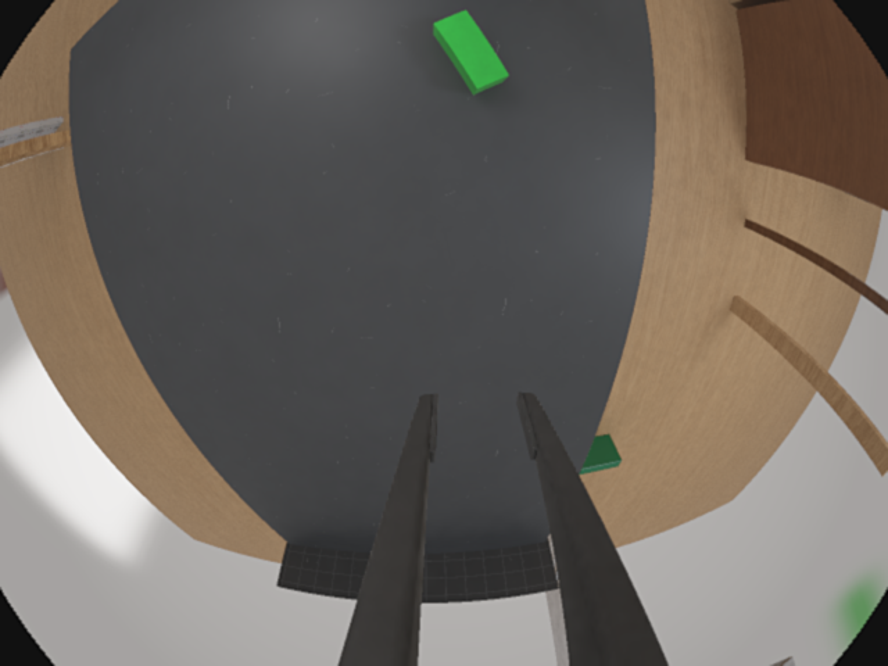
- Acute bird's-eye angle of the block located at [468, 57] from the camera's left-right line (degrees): 60
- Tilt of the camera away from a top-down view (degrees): 32
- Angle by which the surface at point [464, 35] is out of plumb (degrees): 90
